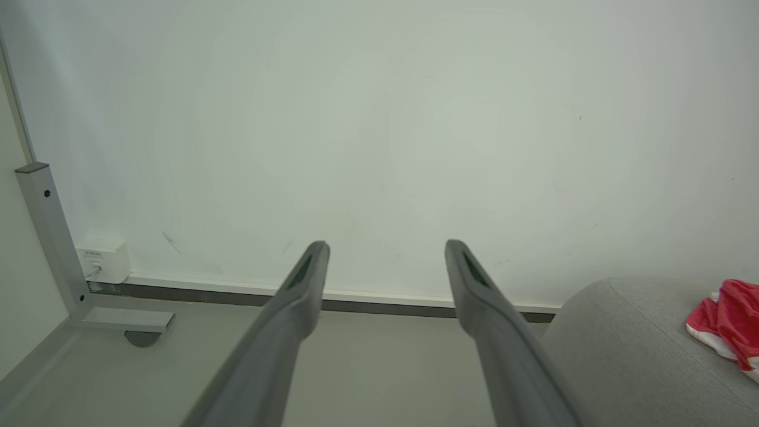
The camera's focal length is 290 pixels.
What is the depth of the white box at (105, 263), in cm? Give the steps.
Physical size ≈ 10.7 cm
Endpoints: (99, 237), (111, 283)
Size in pixels = √((111 - 99)² + (283 - 237)²) = 48 px
Distance from the camera = focal length × physical size / size in pixels = 290 × 10.7 / 48 = 64.6 cm
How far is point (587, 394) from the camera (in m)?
0.498
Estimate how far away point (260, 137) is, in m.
0.582
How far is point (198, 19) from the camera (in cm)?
48.2
